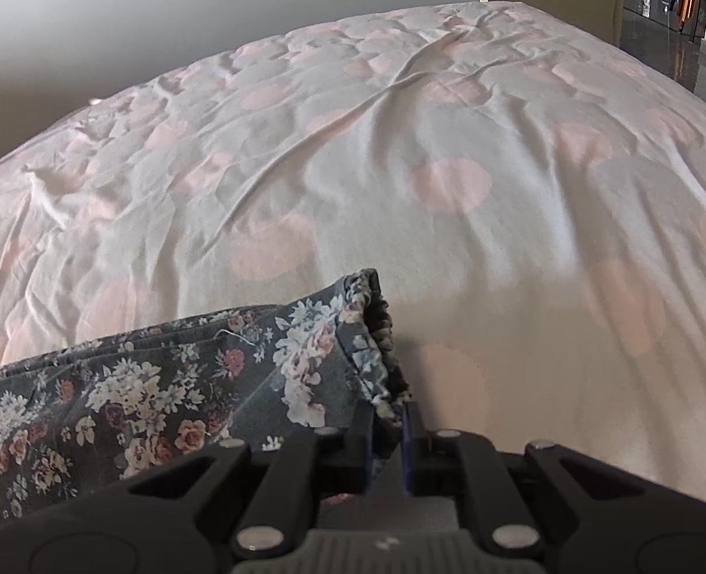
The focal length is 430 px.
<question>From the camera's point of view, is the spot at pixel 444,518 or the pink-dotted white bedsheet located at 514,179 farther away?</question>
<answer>The pink-dotted white bedsheet located at 514,179</answer>
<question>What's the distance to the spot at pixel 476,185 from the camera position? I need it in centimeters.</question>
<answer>34.1 cm</answer>
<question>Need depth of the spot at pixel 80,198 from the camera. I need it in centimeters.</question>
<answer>49.3 cm</answer>
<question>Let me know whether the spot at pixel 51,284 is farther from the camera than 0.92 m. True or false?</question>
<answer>False</answer>
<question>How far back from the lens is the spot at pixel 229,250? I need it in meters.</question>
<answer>0.346 m</answer>
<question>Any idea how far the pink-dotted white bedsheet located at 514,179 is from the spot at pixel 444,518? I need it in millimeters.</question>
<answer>272 mm</answer>
